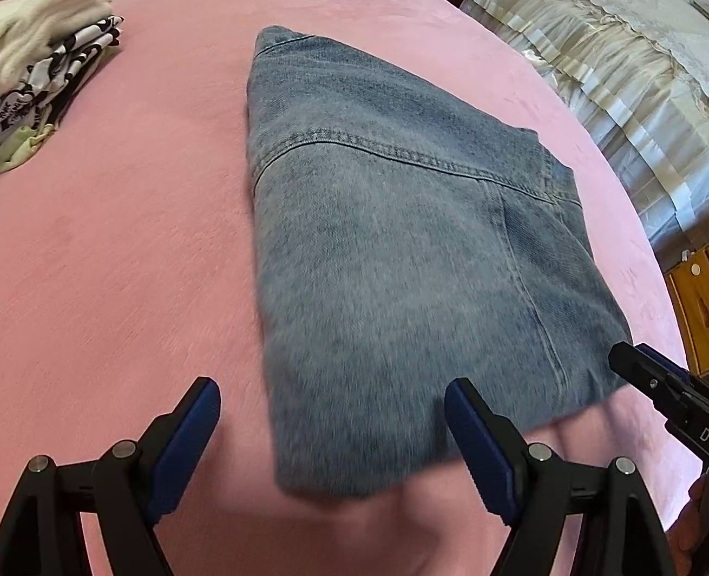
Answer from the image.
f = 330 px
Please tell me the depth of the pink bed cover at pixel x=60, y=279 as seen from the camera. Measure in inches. 5.2 in
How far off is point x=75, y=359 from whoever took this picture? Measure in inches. 4.6 in
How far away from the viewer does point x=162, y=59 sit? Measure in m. 0.267 m
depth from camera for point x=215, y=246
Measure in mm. 170 mm
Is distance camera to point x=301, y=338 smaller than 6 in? yes
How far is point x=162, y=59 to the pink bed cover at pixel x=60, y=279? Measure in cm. 29.7 cm
